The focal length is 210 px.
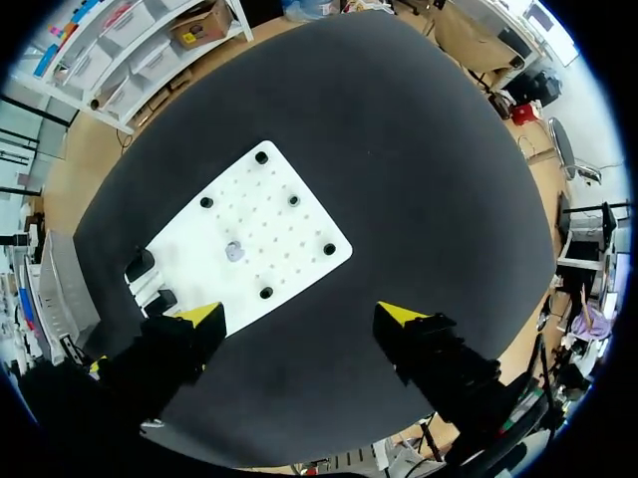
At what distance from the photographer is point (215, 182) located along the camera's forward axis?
224 mm

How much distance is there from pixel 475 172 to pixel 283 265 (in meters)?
0.277

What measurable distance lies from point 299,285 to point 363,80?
272 millimetres

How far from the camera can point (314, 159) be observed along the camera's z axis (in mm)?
223

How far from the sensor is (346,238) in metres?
0.219

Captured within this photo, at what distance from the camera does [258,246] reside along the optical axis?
219 millimetres

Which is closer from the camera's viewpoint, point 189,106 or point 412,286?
point 412,286

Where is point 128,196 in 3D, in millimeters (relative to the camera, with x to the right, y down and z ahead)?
(-282, -56, 240)

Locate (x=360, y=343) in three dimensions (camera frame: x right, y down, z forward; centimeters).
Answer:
(6.3, 13.0, 21.7)

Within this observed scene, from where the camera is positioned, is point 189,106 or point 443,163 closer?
point 443,163

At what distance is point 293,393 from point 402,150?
339mm

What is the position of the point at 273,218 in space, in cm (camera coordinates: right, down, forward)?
(-3.5, -1.4, 21.9)

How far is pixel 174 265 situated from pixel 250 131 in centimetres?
19.0

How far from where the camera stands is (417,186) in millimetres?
215

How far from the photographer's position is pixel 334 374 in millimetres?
218

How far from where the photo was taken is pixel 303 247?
8.51 inches

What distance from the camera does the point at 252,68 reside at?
9.03 inches

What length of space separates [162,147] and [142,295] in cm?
21.8

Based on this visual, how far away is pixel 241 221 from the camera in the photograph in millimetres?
221

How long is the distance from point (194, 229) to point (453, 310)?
335 millimetres
